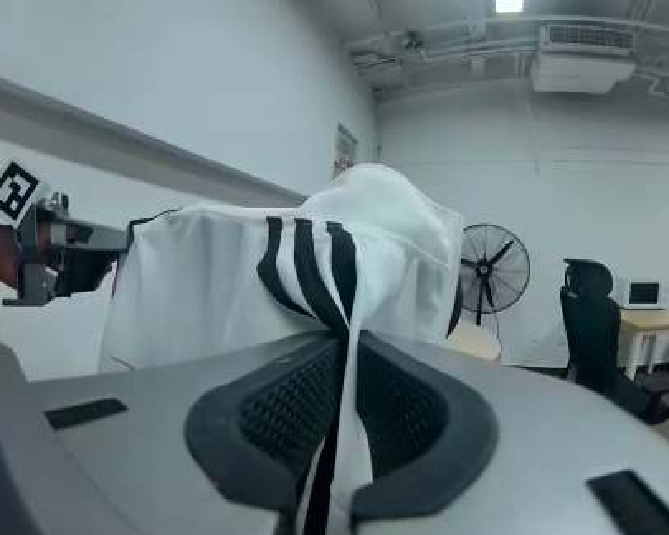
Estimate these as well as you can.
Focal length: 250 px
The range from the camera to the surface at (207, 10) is 0.75 m.
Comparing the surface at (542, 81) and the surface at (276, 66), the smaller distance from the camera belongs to the surface at (276, 66).
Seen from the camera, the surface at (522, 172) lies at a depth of 2.00 m.
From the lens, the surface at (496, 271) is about 1.97 m away.
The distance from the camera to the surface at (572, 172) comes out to 1.75 m.
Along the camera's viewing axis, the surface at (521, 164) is 2.00 m out.
